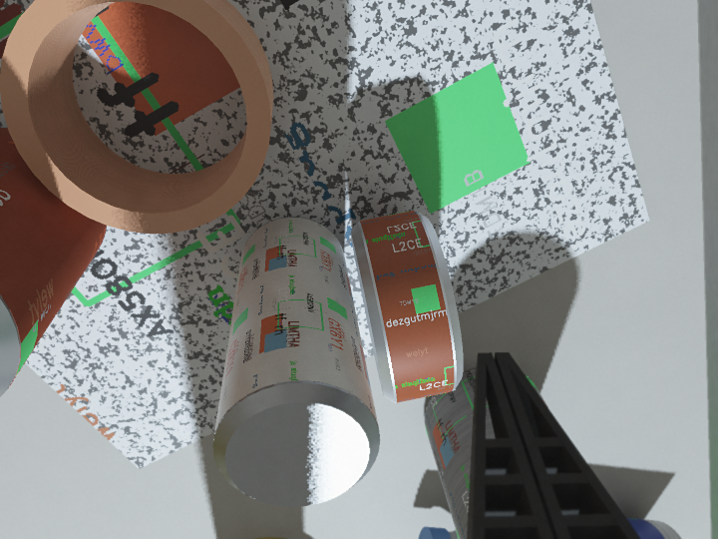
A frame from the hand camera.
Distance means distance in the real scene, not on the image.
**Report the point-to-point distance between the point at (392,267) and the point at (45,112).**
14.5 centimeters

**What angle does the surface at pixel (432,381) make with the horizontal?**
19 degrees

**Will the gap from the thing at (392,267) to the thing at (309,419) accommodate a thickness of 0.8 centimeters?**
nope

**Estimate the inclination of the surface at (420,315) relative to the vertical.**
65 degrees

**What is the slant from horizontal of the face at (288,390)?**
45 degrees

